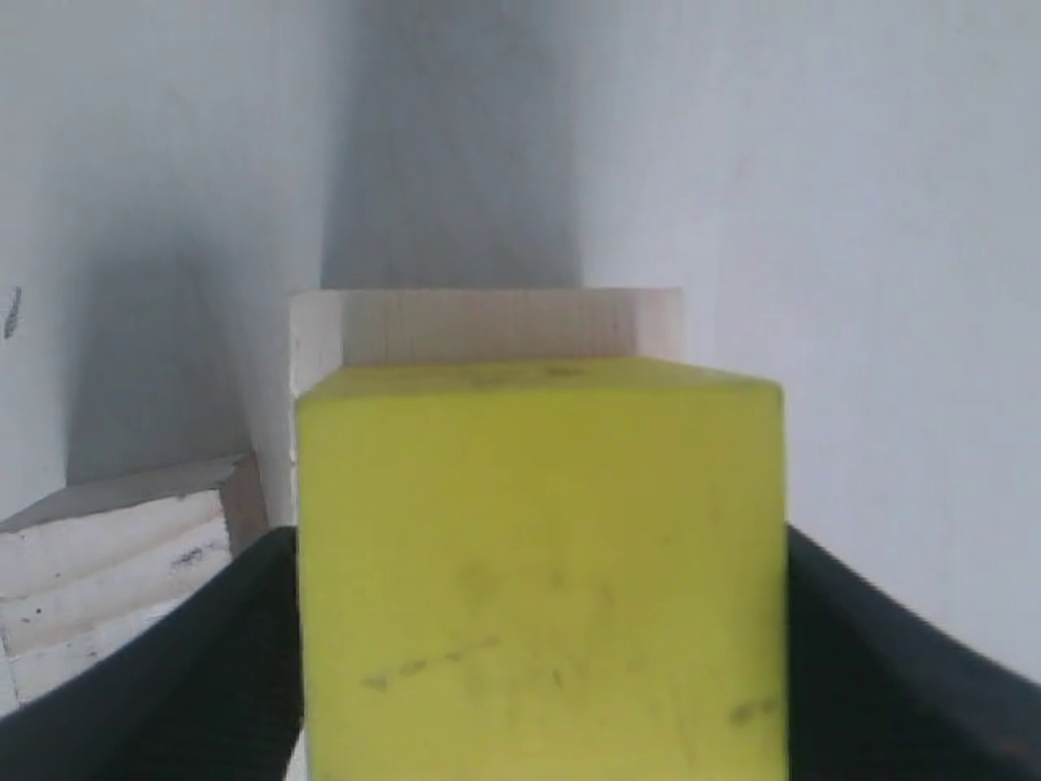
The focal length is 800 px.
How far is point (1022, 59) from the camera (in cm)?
25.9
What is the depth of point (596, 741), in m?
0.090
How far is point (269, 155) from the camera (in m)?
0.225
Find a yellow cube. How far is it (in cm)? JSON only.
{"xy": [544, 544], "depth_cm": 8.9}
